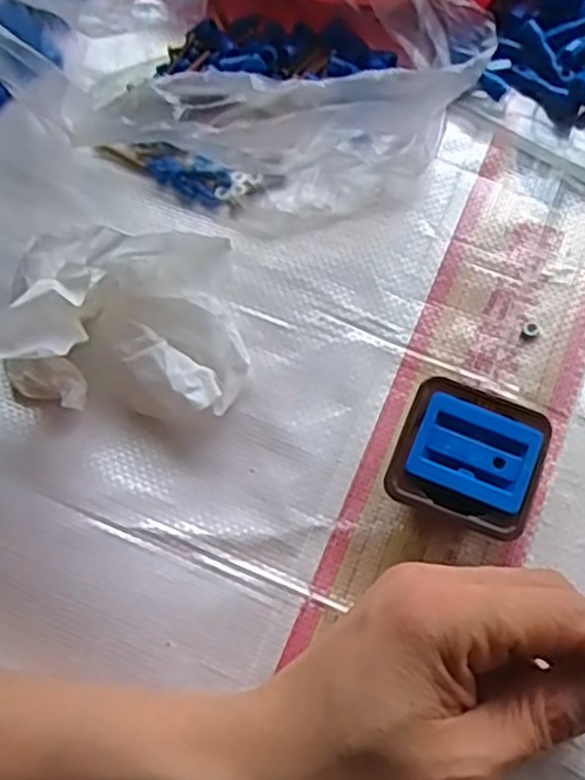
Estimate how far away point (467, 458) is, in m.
0.298
